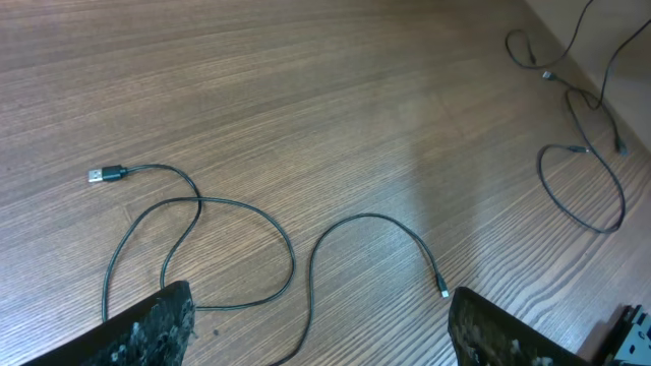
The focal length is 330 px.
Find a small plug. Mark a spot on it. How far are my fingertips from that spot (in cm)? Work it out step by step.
Where the fingertips would meet: at (322, 300), depth ≈ 9.5 cm
Small plug: at (112, 173), depth ≈ 32.6 cm
Ahead = object depth - fingertip depth = 32.6 - 9.5 = 23.1 cm
Right of the fingertips ≈ -21.2 cm
Down from the fingertips ≈ -4.4 cm
Straight-line distance = sqrt(ahead^2 + right^2 + down^2) = sqrt(23.1^2 + (-21.2)^2 + (-4.4)^2) = 31.7 cm
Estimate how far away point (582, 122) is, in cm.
68.2
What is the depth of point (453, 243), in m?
0.448
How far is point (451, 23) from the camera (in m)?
0.654
